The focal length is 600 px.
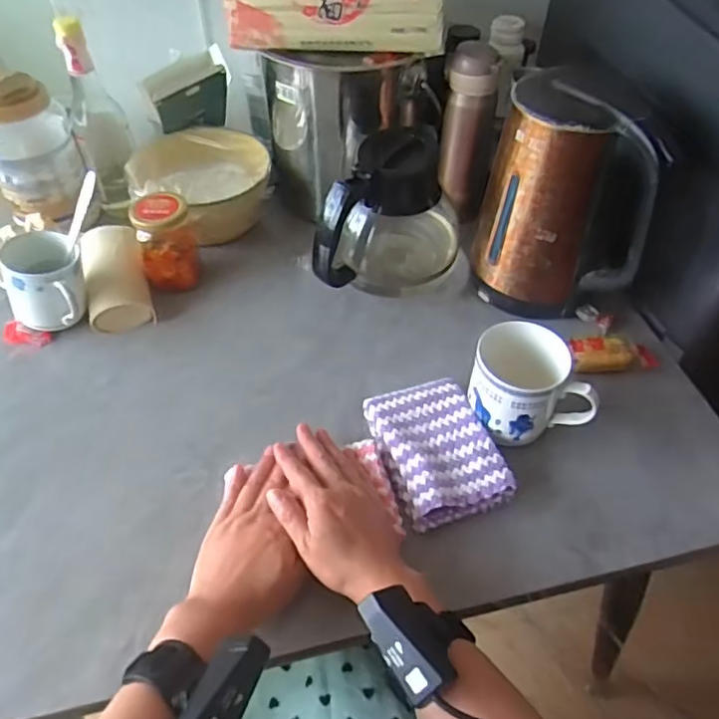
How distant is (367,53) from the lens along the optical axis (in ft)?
2.143

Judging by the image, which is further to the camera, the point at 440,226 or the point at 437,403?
the point at 440,226

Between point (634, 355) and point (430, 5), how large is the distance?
0.417 meters

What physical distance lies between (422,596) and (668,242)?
1.513ft

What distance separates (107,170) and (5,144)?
0.116 metres

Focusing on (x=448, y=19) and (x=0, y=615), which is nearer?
(x=0, y=615)

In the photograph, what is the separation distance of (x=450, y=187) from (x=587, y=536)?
1.502 feet

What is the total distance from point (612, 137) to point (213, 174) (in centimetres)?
44.9

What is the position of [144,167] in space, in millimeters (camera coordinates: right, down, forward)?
(-271, -242, 762)

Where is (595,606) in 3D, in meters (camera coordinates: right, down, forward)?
(0.386, 0.405, 0.991)

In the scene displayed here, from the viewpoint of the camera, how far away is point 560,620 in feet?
3.414

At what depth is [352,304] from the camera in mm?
724

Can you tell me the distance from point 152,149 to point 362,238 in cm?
32.6

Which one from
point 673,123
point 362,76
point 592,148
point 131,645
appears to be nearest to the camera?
point 131,645

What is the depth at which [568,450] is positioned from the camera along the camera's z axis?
0.582 metres

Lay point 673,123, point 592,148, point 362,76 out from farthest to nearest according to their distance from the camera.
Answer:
point 362,76
point 673,123
point 592,148

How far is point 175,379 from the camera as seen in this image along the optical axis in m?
0.652

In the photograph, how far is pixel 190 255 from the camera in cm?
71.3

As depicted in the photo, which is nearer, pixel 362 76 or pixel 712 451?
pixel 712 451

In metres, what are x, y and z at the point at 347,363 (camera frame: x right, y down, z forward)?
(-0.014, 0.005, 0.660)

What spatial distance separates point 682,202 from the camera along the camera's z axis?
0.620 m

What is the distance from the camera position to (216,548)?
1.608 ft

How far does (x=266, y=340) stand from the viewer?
68.0 centimetres
